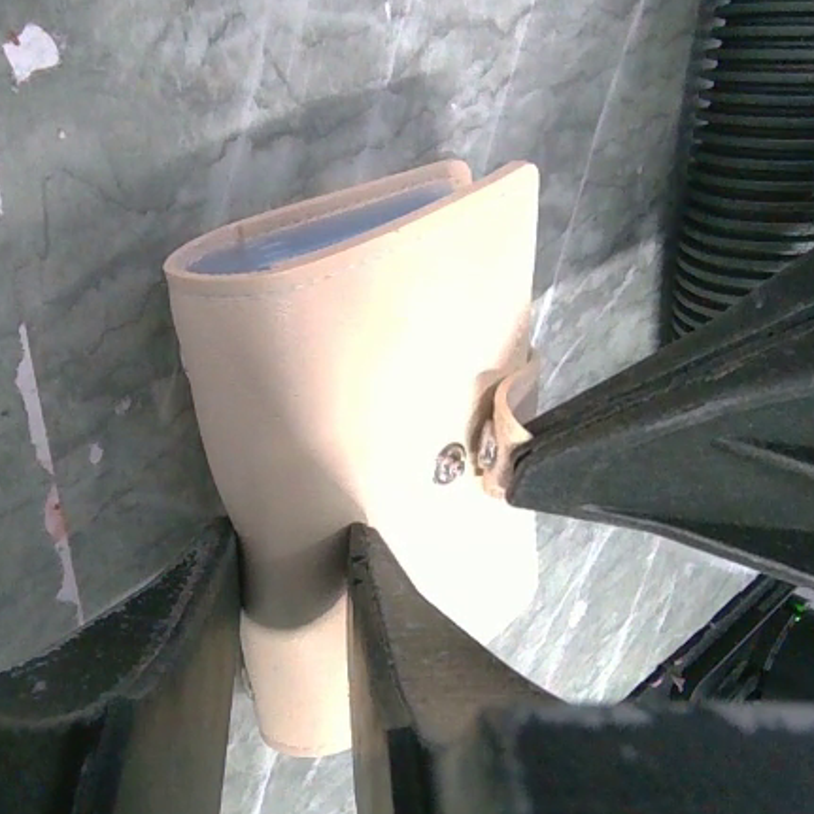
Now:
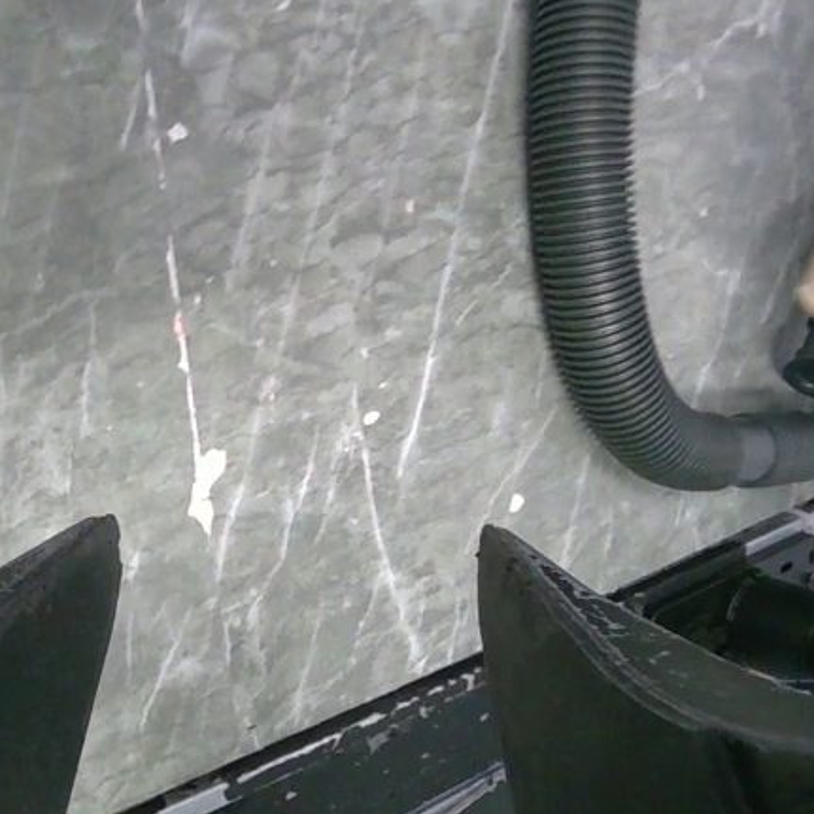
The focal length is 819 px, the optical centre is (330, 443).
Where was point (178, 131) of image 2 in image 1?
[34, 47]
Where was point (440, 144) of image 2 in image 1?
[574, 58]
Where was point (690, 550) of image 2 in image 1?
[735, 591]
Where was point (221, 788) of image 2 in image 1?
out of view
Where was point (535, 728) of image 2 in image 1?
on the gripper
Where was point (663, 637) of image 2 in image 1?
on the gripper
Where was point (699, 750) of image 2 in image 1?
on the gripper
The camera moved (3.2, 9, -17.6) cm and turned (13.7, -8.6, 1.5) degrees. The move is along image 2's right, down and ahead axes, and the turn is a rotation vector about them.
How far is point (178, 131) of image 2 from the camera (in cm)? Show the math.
In image 1: (34, 47)
Lens distortion: small
Without the rotation = (34, 47) rotated by (-13.7, 8.6, -1.5) degrees = (178, 283)
Parallax in y = 283 - 131 = 152 px
Pixels from centre = 283 - 443 = -160 px
Depth = (focal length * move down - pixels from centre * move ahead) / parallax = (819 * 9 - (-160) * (-17.6)) / 152 = (7371 - 2816) / 152 = 4555 / 152 = 30.0 cm
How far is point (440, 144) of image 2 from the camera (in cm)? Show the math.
In image 1: (574, 58)
Lens distortion: small
Without the rotation = (574, 58) rotated by (-13.7, 8.6, -1.5) degrees = (682, 255)
Parallax in x = 682 - 440 = 242 px
Pixels from centre = 682 - 330 = 352 px
Depth = (focal length * move right - pixels from centre * move ahead) / parallax = (819 * 3.2 - 352 * (-17.6)) / 242 = (2620.8 - (-6195.2)) / 242 = 8816 / 242 = 36.4 cm
